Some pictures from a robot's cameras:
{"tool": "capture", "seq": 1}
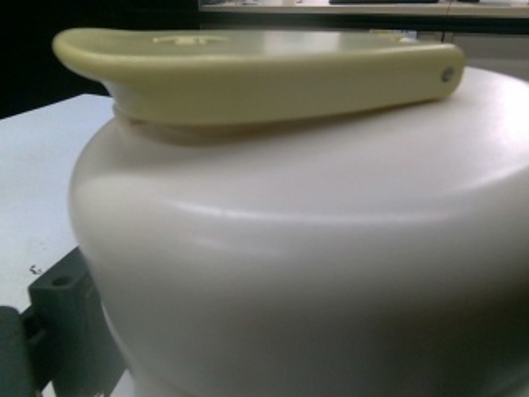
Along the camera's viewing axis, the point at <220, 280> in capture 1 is 47 mm out.
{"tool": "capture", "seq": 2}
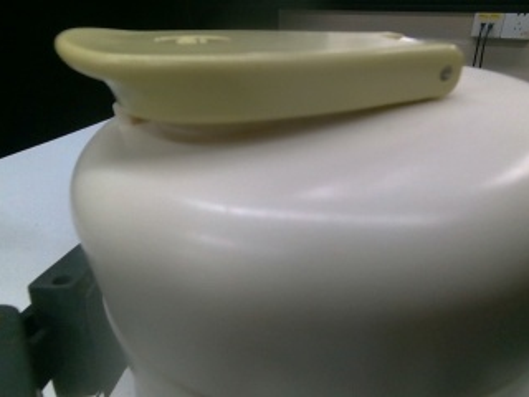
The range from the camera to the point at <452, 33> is 1167 mm.
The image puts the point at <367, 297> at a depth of 42 mm.
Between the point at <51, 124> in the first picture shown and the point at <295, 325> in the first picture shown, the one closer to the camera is the point at <295, 325> in the first picture shown.
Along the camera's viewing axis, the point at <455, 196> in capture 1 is 47 mm out.
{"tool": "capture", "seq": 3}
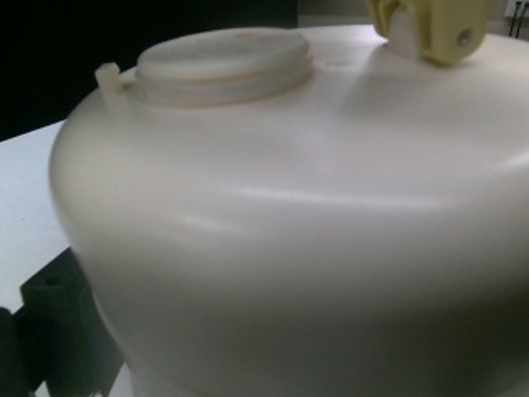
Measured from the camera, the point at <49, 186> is 274 mm away.
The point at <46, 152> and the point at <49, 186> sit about 73 mm from each other.
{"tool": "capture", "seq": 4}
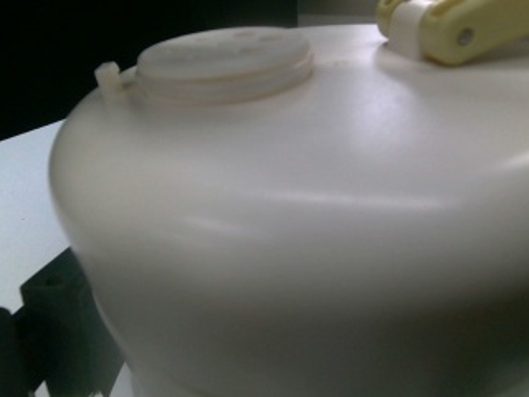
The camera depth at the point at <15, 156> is 331 mm.
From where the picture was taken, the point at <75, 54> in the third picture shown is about 750 mm away.
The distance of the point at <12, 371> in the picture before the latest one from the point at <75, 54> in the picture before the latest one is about 823 mm.
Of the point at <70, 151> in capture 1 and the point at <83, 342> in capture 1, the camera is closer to the point at <83, 342> in capture 1.
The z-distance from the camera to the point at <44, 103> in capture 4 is 725 mm.
